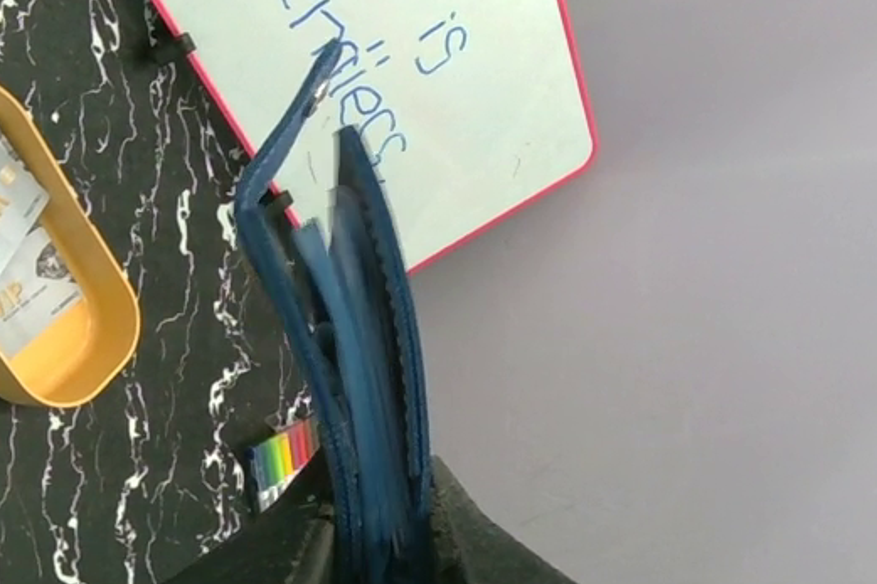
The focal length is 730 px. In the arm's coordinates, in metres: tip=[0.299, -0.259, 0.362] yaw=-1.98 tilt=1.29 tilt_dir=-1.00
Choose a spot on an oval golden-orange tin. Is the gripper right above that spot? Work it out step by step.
Oval golden-orange tin: at (71, 359)
Spot straight below the gripper: left of the image
Offset right in the image ≈ 0.194 m
Offset up in the image ≈ 0.042 m
Image right, in the arm's axes = (cos(yaw), sin(yaw)) = (cos(-1.98), sin(-1.98)) = (-0.398, -0.917)
Image up, in the arm's axes = (-sin(yaw), cos(yaw)) = (0.917, -0.398)
Move = offset right · image right + offset up · image up = 0.194 · (-0.398, -0.917) + 0.042 · (0.917, -0.398) = (-0.039, -0.195) m
Goal = tip + move = (0.299, -0.259) + (-0.039, -0.195) = (0.260, -0.454) m
Distance to move = √((-0.039)² + (-0.195)²) = 0.199 m
Lined up (within 0.02 m)? 0.199 ≥ 0.02, so no
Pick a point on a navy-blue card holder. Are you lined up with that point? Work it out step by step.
Navy-blue card holder: at (359, 367)
Spot straight below the gripper: left of the image
Offset right in the image ≈ -0.040 m (measured parallel to the ground, though from here the point appears right of the landing spot)
Offset up in the image ≈ 0.017 m
Image right, in the arm's axes = (cos(yaw), sin(yaw)) = (cos(-1.98), sin(-1.98)) = (-0.398, -0.917)
Image up, in the arm's axes = (-sin(yaw), cos(yaw)) = (0.917, -0.398)
Move = offset right · image right + offset up · image up = -0.040 · (-0.398, -0.917) + 0.017 · (0.917, -0.398) = (0.032, 0.030) m
Goal = tip + move = (0.299, -0.259) + (0.032, 0.030) = (0.331, -0.229) m
Distance to move = √(0.032² + 0.030²) = 0.044 m
Lined up (within 0.02 m)? 0.044 ≥ 0.02, so no
